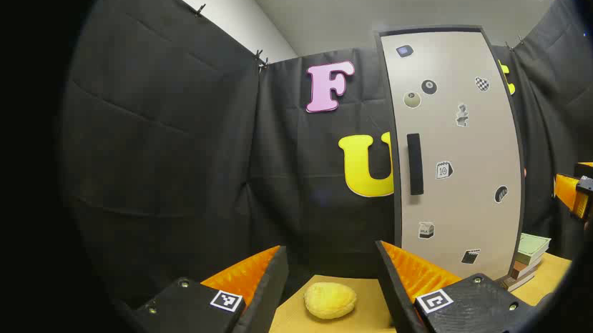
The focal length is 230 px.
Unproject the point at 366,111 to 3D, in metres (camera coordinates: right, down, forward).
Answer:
(0.343, -0.303, 1.050)

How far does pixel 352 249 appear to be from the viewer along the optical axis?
3.214ft

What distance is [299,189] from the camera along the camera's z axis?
113.9cm

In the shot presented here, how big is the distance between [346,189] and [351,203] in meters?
0.079

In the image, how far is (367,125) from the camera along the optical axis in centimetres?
103.6

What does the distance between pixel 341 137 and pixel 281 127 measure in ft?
1.216

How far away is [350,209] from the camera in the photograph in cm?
100.8

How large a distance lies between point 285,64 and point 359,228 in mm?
1207

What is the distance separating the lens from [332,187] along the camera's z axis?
1.061 m

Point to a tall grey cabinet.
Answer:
[456, 162]

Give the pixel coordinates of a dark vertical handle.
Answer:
(415,164)

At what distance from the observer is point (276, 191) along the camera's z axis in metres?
1.198

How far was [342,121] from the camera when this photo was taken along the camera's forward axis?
110.1 centimetres

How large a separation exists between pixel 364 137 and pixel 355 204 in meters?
0.356

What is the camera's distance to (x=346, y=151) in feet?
3.462

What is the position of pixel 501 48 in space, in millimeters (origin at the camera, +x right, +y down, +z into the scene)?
(1235, -781, 770)
